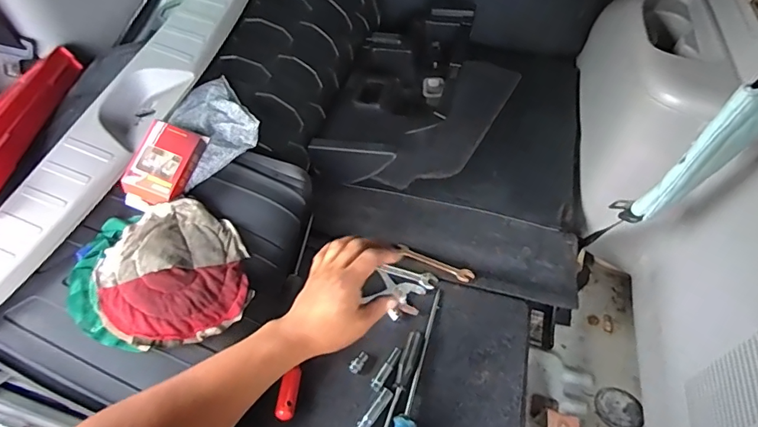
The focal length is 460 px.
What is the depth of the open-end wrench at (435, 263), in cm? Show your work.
Edge pixels: (398, 247), (475, 277)
Actual size across the view ≈ 13.4 cm
Size in pixels = √((475 − 398)² + (277 − 247)²) = 83 px
Distance = focal length × actual size ÷ size in pixels = 460 × 13.4 ÷ 83 = 74.3 cm
